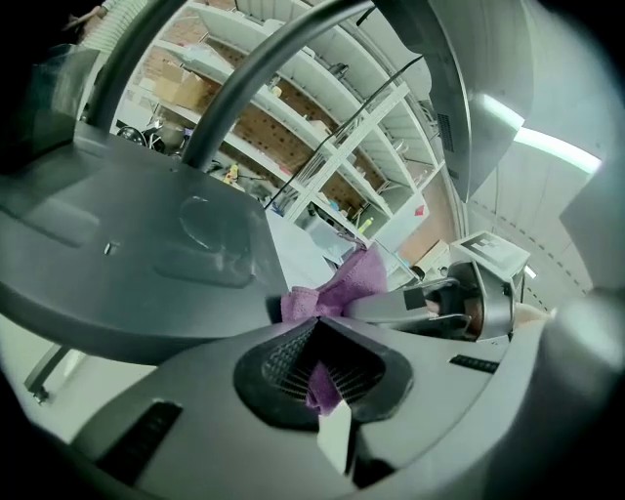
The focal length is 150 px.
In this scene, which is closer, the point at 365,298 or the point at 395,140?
the point at 365,298

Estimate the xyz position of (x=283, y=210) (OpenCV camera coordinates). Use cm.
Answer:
(-41.8, -47.2, 189.3)

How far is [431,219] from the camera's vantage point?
2743mm

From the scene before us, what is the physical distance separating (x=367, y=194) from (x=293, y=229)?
1215mm

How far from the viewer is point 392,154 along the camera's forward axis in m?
1.193

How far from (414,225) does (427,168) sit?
2.561 feet

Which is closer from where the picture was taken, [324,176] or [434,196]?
[324,176]

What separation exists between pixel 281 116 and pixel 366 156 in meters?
1.155

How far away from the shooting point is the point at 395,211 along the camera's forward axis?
5.389 ft

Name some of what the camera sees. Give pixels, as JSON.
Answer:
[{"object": "cloth", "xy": [322, 376]}]

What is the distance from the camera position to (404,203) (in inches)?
61.51

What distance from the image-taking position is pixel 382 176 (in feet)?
6.246

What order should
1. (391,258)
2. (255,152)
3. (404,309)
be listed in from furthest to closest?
(391,258)
(255,152)
(404,309)

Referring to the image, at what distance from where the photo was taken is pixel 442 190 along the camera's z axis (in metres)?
2.347

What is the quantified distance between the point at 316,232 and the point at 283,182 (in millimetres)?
811

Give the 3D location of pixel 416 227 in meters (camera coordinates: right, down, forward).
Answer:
(1.455, -0.275, 1.878)

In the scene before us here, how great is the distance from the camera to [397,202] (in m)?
1.659

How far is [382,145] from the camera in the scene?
122.1 cm
